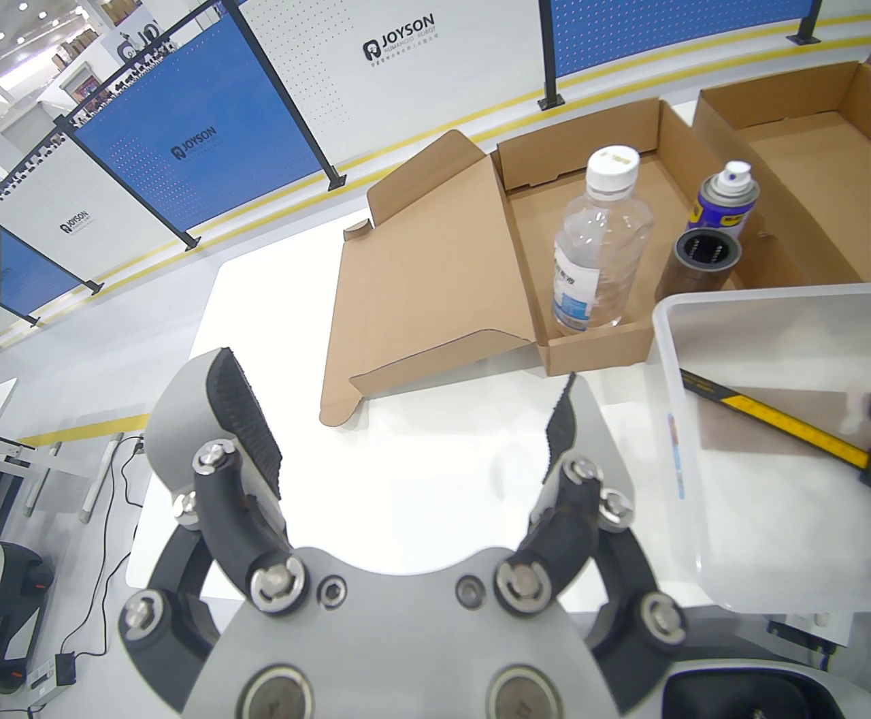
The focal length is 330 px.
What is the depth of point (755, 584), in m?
0.211
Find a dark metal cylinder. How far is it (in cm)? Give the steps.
Position in the image: (703, 258)
Opposite edges: (669, 257), (725, 281)
Apparent size = √((725 − 669)² + (281 − 257)²) = 61 px
Physical size ≈ 4.7 cm
Depth = focal length × physical size / apparent size = 330 × 4.7 / 61 = 25.4 cm
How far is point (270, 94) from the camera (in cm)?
189.8
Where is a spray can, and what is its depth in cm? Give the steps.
Position in the image: (727, 195)
Opposite edges: (716, 228), (740, 160)
Apparent size = √((740 − 716)² + (228 − 160)²) = 72 px
Physical size ≈ 5.3 cm
Depth = focal length × physical size / apparent size = 330 × 5.3 / 72 = 24.3 cm
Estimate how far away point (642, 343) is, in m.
0.278
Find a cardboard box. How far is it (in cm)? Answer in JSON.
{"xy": [449, 283], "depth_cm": 38.0}
